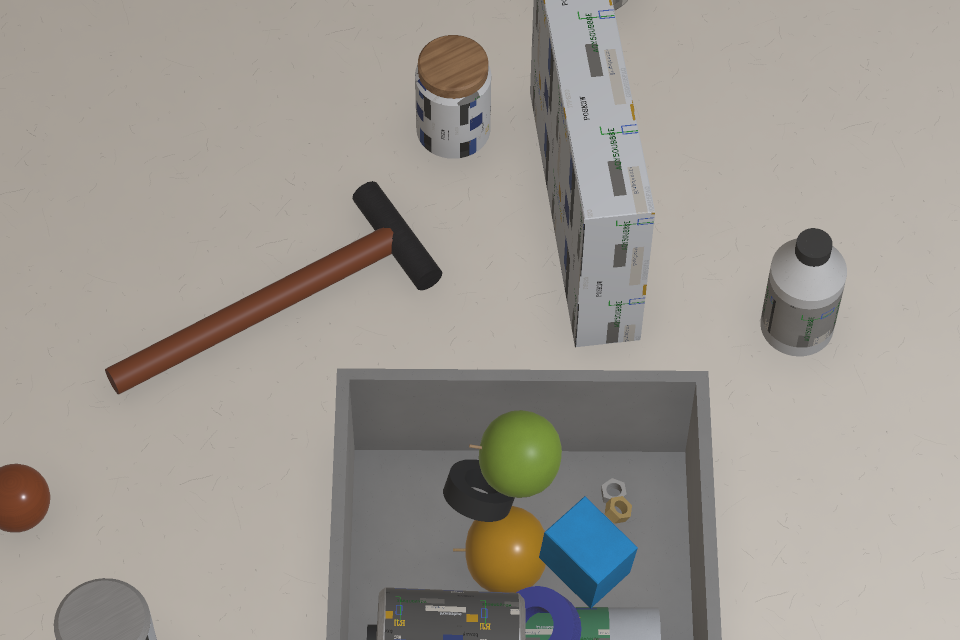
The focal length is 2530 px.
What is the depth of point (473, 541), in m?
2.030
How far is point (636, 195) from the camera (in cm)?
204.2
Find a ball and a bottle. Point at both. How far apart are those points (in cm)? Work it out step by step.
Ball: at (22, 498), depth ≈ 205.9 cm
Bottle: at (803, 294), depth ≈ 211.7 cm
Gap in the image plane ≈ 66.3 cm
Depth gap = 211.7 - 205.9 = 5.8 cm
Total distance = √(gap in the image plane² + depth gap²) = √(66.3² + 5.8²) = 66.6 cm
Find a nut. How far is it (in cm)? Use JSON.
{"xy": [621, 506], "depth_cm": 210.0}
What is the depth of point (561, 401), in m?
2.070
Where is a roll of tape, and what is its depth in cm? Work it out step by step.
Location: (471, 498)
Edge pixels: (451, 469), (499, 519)
Size in pixels = √((499 - 451)² + (519 - 469)²) = 69 px
Actual size ≈ 5.6 cm
Depth = focal length × actual size / size in pixels = 2530 × 5.6 / 69 = 205.3 cm
